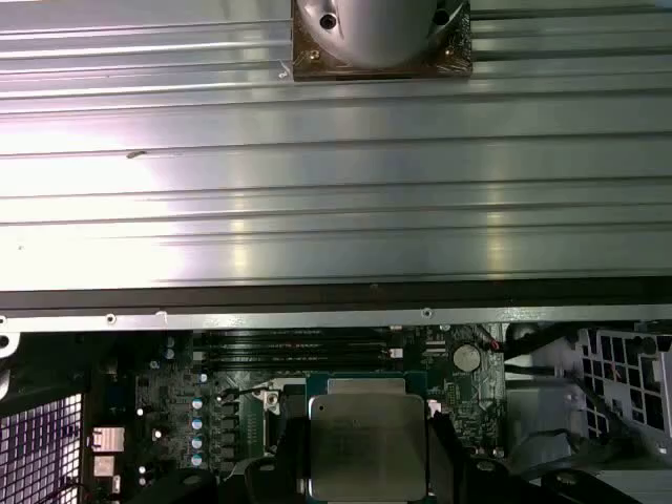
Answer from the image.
[request] does the cpu at pixel (365,447) exceed 80mm in distance from the camera
Reply YES or NO.
[reply] YES
[request] does the spot at pixel (78,38) exceed 700mm in distance from the camera
Reply YES or NO.
[reply] NO
[request] does the spot at pixel (613,467) exceed 100mm in distance from the camera
Reply YES or NO.
[reply] YES
